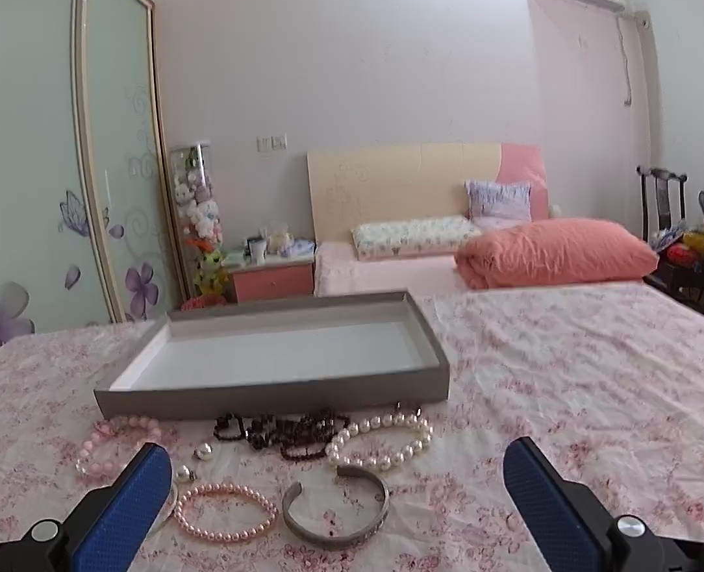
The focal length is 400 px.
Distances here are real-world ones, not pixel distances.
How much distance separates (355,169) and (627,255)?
5.082 ft

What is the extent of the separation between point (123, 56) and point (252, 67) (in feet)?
2.567

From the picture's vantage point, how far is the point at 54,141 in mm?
1174

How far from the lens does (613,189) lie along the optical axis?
2.443m

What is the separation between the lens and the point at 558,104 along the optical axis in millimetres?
2267

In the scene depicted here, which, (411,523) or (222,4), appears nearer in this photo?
(411,523)

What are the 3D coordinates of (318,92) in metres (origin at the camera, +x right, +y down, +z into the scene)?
(-0.189, -1.162, 2.194)

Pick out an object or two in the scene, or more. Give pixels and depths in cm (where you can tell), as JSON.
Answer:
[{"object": "dark bead string", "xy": [284, 430]}, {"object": "grey cuff", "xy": [336, 508], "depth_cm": 22.0}, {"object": "bed", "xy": [469, 258]}, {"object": "white pearl bracelet", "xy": [382, 443]}, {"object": "small pink pearl bracelet", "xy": [226, 511]}]

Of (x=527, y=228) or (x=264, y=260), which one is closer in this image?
(x=527, y=228)

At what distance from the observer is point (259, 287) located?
2.128 m

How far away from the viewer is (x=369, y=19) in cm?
207.4

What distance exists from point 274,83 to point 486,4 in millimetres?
1490

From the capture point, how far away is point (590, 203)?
2463 mm

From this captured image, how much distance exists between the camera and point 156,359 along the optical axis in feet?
1.445

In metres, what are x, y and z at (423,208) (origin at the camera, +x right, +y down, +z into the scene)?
(0.422, -0.468, 2.336)

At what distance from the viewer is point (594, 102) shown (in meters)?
2.265

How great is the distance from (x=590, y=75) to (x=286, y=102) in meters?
2.129

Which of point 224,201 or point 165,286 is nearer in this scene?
point 165,286
